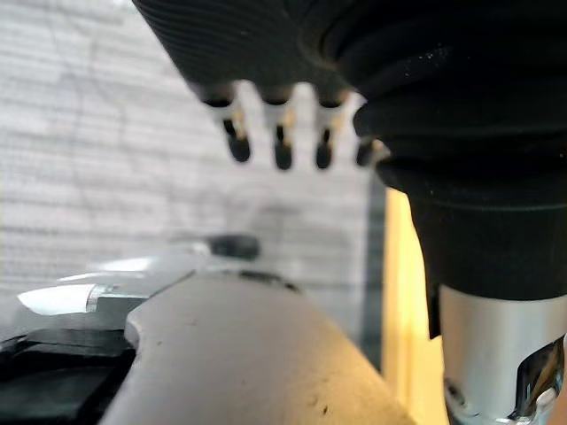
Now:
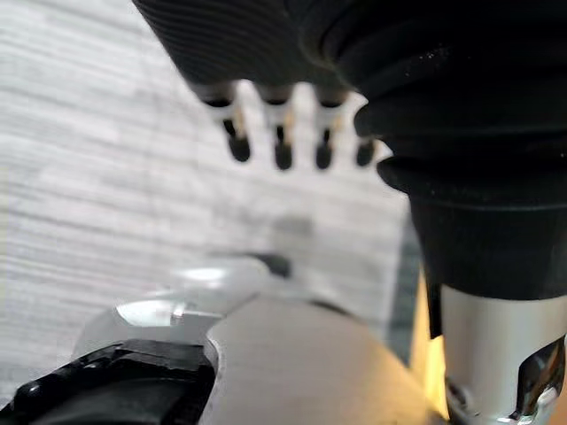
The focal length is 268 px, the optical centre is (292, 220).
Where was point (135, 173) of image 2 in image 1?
[72, 165]
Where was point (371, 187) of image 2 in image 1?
hidden
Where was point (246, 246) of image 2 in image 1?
[207, 230]
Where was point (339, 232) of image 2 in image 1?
[302, 205]
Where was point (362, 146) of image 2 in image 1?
on the gripper
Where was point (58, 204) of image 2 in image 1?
out of view
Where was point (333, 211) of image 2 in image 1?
[294, 184]
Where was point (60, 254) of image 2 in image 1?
[1, 262]
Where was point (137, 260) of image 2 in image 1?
[88, 259]
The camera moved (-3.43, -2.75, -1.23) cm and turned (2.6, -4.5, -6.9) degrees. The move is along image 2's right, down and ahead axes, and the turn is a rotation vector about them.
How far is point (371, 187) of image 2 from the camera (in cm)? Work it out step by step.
Same point in image 1: hidden, so can't triangulate
Depth ≈ 63.0 cm
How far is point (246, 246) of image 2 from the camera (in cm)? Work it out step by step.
Same point in image 1: (207, 230)
Lens distortion: small
With the camera's turn undone = (207, 230) rotated by (-2.6, 4.5, 6.9) degrees = (228, 233)
Shift in x = 228 - 246 = -18 px
Pixels from centre = 228 - 292 = -64 px
Depth = (focal length × move right - pixels from centre × move ahead) / shift = (268 × (-3.43) - (-64) × (-1.23)) / (-18) = (-919.24 - 78.72) / (-18) = -997.96 / (-18) = 55.4 cm
